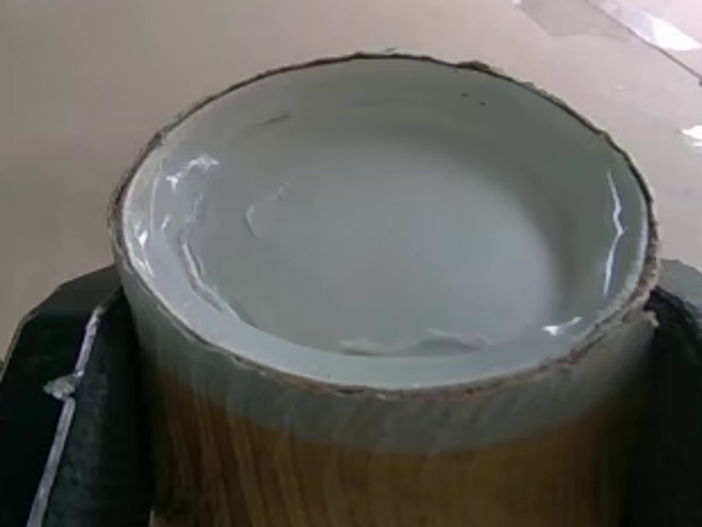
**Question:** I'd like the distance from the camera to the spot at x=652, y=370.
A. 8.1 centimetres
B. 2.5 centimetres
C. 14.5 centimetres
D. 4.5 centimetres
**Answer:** A

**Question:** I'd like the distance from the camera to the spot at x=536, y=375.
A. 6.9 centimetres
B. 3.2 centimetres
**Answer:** A

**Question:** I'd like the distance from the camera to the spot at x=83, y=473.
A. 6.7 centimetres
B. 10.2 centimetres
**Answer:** A

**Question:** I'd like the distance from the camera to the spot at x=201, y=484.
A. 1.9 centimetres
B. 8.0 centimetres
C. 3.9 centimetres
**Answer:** B

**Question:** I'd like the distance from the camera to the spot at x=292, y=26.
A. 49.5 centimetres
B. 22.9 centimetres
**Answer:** A

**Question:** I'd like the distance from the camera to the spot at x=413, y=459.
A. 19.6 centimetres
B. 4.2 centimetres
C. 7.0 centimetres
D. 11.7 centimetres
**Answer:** C

